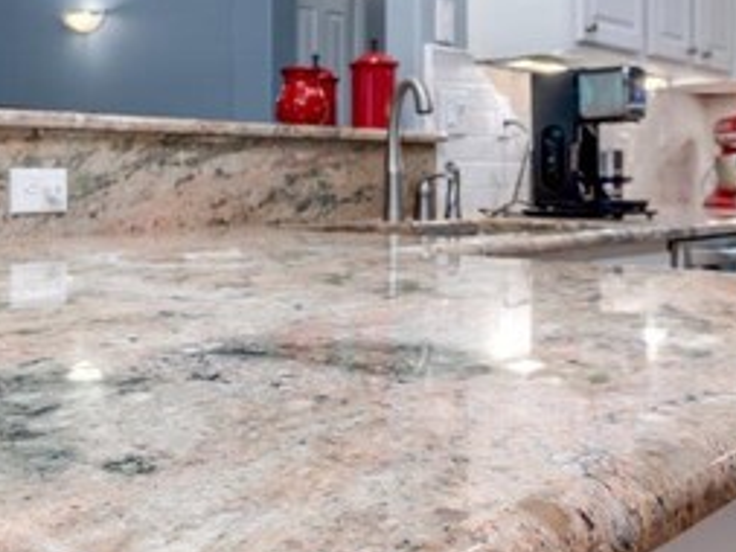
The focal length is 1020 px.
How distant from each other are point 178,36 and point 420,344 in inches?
201

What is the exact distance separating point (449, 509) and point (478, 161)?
9.37ft

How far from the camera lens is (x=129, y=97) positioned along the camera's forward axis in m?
5.68

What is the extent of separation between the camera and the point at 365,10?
6.26 metres

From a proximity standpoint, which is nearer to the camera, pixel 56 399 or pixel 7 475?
pixel 7 475

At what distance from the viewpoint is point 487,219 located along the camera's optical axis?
111 inches

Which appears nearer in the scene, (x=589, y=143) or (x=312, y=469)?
(x=312, y=469)

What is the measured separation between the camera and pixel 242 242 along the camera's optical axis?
154 cm

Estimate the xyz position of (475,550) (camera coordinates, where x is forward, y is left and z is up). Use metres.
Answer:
(0.29, -0.03, -0.07)

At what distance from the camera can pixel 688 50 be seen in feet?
12.1

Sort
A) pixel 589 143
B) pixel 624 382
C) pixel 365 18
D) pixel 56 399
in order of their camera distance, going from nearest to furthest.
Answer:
pixel 56 399 < pixel 624 382 < pixel 589 143 < pixel 365 18

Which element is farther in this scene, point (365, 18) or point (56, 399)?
point (365, 18)

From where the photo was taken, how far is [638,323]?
2.45 feet

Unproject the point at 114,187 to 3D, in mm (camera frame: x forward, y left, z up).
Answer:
(1725, 437, 154)

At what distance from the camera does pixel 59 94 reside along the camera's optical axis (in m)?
6.12

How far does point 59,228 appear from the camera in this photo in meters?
1.62

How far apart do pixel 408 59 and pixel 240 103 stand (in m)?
2.32

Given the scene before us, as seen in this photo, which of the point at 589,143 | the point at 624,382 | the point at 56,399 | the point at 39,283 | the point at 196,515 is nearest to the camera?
the point at 196,515

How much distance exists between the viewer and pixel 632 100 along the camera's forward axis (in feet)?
10.5

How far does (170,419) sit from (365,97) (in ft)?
7.73

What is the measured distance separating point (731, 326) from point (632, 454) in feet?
1.22

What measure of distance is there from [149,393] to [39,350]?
132 millimetres

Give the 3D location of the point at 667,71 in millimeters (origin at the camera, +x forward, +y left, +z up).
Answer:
(3776, -994, 702)
